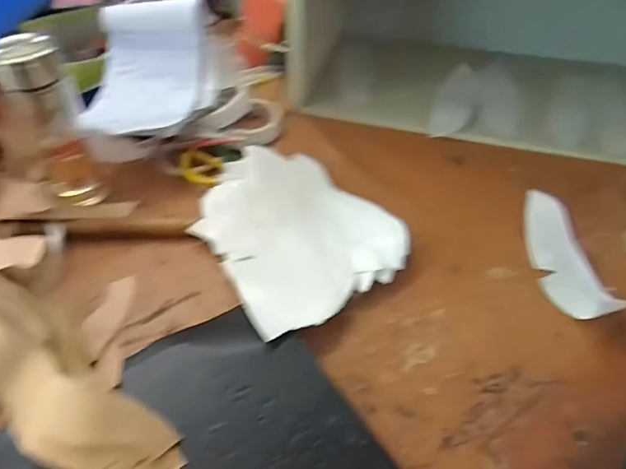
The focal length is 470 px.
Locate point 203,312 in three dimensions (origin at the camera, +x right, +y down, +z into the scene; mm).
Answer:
(-113, 80, 478)

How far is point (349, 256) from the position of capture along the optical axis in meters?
0.515

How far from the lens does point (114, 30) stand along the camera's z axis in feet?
2.116

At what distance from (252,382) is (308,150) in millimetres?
358

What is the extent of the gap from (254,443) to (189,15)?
547 mm

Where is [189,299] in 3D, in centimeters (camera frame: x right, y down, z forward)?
(-13.1, 6.9, 49.3)

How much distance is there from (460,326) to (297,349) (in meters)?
0.169

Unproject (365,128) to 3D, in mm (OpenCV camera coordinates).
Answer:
(79, -160, 713)

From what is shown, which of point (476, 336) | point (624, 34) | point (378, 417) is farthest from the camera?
point (624, 34)

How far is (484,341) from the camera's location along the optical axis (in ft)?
1.543

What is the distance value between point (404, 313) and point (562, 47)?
680mm

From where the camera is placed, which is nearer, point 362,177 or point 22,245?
point 22,245

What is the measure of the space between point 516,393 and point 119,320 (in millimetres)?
388

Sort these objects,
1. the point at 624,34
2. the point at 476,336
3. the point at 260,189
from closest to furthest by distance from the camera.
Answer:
the point at 476,336, the point at 260,189, the point at 624,34

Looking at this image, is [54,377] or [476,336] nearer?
[54,377]

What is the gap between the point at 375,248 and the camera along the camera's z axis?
0.520 metres

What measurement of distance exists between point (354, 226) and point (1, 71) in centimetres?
40.0

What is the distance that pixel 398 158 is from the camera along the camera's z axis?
66.7cm

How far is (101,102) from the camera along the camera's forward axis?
628 millimetres

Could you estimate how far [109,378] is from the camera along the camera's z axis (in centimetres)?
40.1

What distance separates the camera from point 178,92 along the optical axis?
654 mm

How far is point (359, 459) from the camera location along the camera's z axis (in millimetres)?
374

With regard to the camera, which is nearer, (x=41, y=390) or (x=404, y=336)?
(x=41, y=390)
